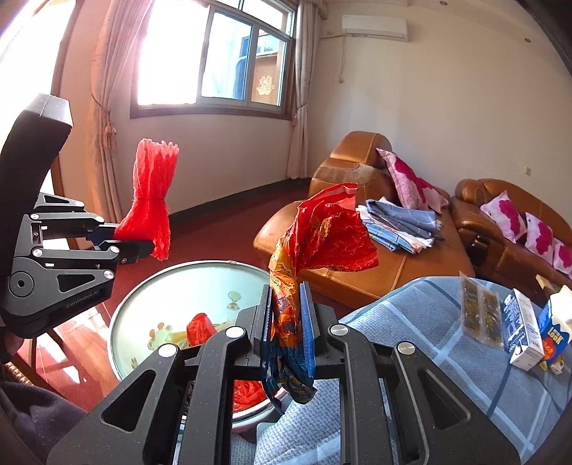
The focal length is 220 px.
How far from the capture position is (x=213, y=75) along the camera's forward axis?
142.3 centimetres

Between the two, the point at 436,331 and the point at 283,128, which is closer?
the point at 436,331

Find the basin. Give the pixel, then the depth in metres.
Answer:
(143, 304), 0.229 metres

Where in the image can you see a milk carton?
(523, 332)

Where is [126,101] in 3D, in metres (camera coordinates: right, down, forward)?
(-0.933, -0.791, 0.879)

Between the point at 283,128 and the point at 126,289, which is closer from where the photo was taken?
the point at 126,289

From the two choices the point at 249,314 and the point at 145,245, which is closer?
the point at 249,314

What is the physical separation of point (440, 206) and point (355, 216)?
189.6cm

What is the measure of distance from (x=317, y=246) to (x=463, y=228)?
1744 millimetres

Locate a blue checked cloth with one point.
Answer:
[429,343]

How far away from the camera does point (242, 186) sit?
2115mm

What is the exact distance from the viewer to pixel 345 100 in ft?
7.310

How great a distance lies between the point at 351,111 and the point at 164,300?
2.705m

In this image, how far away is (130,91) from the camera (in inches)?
34.15

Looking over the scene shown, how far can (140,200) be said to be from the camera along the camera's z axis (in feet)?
0.496

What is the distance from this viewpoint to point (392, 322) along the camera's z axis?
20.3cm

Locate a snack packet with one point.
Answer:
[481, 311]

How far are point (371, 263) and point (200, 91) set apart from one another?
1762mm

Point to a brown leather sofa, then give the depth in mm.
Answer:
(351, 285), 748 mm

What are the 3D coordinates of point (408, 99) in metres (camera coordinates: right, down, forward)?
(1.395, -1.511, 1.838)

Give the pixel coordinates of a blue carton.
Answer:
(554, 329)

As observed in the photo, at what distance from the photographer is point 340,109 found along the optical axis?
7.565 feet

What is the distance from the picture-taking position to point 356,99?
2.160m
